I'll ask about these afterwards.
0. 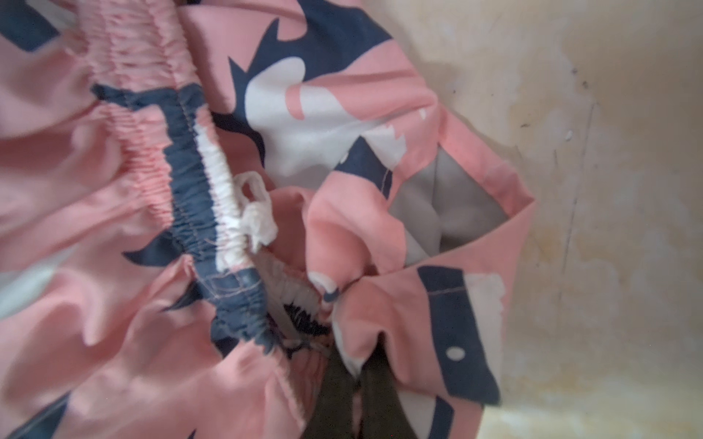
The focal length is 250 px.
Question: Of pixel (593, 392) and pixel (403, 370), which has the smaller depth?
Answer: pixel (403, 370)

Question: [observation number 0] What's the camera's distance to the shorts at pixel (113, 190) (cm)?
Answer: about 8.5 centimetres

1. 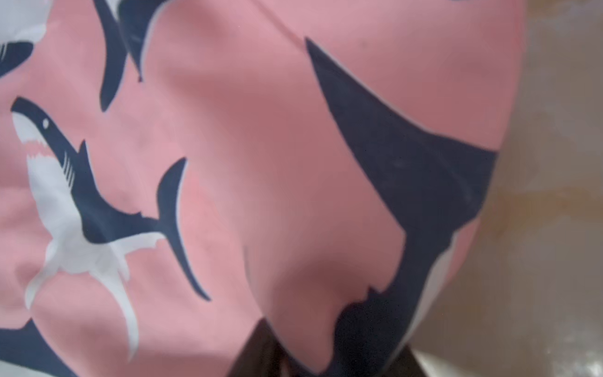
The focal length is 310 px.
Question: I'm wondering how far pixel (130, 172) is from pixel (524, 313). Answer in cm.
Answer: about 14.3 centimetres

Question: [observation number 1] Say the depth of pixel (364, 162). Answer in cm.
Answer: about 8.6 centimetres

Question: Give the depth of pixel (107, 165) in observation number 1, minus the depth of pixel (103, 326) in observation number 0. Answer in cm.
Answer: 5.1 centimetres

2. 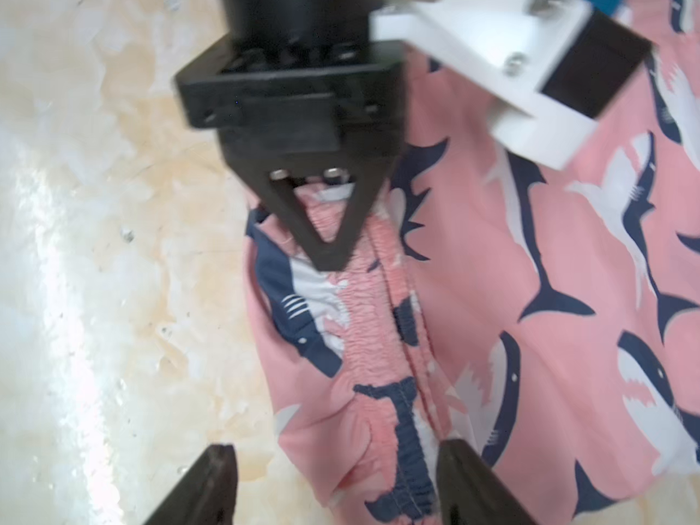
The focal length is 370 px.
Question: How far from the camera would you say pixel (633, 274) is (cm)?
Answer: about 26.0 centimetres

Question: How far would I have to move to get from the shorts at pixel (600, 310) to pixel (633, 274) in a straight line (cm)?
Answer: about 3.9 centimetres

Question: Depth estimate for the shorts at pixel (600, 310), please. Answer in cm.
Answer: about 24.7 centimetres

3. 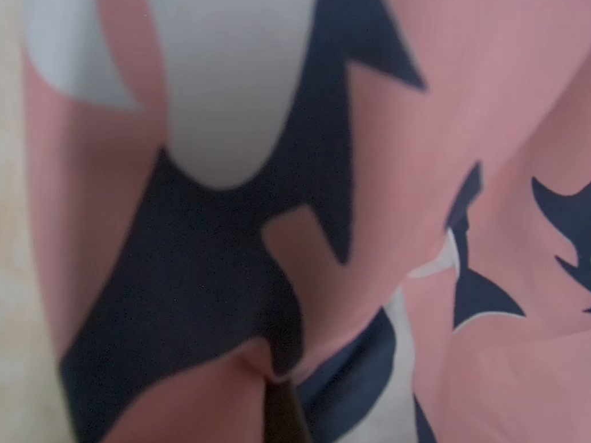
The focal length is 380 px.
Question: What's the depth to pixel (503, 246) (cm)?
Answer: about 18.3 centimetres

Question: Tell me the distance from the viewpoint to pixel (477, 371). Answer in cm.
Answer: about 17.8 centimetres

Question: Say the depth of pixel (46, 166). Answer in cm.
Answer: about 8.2 centimetres

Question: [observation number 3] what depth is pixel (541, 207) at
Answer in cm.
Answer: about 19.8 centimetres

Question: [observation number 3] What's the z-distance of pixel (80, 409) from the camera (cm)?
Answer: about 9.8 centimetres

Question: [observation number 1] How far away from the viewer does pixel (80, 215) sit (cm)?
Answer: about 14.6 centimetres

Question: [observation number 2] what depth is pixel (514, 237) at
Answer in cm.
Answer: about 24.1 centimetres

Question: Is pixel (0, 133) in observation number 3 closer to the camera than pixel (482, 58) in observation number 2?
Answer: yes

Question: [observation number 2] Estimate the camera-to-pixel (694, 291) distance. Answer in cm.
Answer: about 27.5 centimetres

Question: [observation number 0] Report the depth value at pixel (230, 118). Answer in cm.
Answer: about 9.1 centimetres

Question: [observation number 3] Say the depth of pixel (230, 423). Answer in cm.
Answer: about 8.1 centimetres

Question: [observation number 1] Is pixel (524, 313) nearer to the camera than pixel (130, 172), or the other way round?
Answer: pixel (524, 313)

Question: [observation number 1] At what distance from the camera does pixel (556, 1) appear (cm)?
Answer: about 6.7 centimetres

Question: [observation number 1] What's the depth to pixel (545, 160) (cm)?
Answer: about 7.4 centimetres

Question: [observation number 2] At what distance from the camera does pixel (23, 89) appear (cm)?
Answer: about 17.7 centimetres

